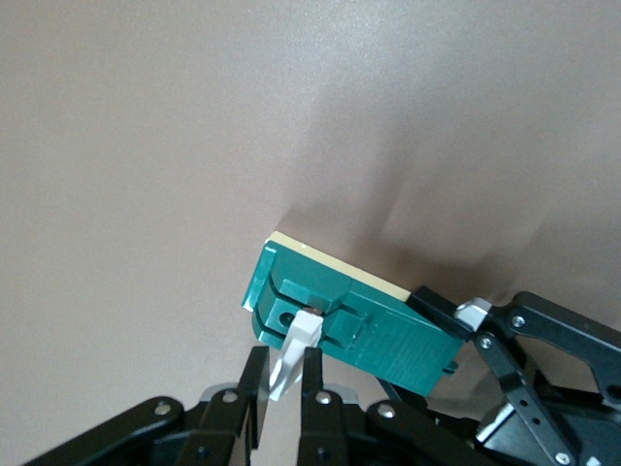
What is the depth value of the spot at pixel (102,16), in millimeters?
Somewhere near 203 millimetres.
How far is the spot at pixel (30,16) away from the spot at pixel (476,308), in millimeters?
Best guess: 289 millimetres.
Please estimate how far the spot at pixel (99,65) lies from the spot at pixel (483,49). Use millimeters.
Best guess: 205 millimetres.
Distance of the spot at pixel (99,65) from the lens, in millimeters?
Maybe 211 millimetres.
